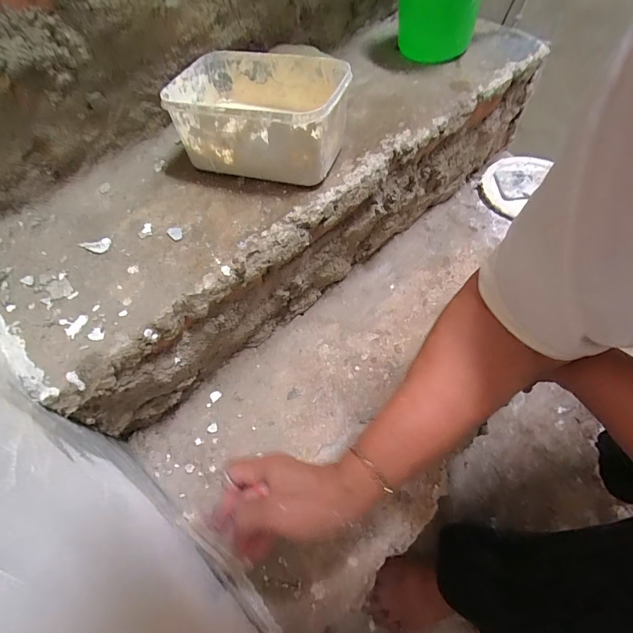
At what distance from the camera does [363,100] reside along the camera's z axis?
1.818 ft

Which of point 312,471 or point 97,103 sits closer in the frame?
point 312,471

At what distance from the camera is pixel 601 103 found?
0.21m

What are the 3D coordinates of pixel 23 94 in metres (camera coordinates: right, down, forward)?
(-0.294, -0.223, 0.378)

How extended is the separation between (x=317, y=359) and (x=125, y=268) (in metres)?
0.28

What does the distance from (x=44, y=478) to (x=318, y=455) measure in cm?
31.9

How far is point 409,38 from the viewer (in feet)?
1.99

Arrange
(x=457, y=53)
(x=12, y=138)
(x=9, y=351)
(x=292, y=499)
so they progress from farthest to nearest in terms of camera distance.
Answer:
(x=457, y=53) → (x=12, y=138) → (x=9, y=351) → (x=292, y=499)

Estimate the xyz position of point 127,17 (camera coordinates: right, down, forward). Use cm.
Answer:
(-19.5, -30.9, 38.9)

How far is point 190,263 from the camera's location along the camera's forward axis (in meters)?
0.39

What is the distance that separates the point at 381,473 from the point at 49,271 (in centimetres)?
38.4

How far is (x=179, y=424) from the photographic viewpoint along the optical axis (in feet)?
1.64

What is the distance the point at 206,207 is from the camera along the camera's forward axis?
1.427ft

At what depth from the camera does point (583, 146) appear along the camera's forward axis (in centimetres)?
22.0

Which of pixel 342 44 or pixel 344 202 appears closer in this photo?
pixel 344 202

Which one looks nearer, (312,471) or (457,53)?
(312,471)

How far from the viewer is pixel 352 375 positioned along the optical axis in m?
0.54

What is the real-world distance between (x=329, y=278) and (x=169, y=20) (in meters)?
0.36

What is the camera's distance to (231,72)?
47.8 cm

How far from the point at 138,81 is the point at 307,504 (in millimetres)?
495

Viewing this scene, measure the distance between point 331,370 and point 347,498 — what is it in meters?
0.26

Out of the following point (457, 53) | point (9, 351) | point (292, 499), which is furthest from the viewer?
point (457, 53)

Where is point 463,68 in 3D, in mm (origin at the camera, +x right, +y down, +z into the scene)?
(231, -390, 592)
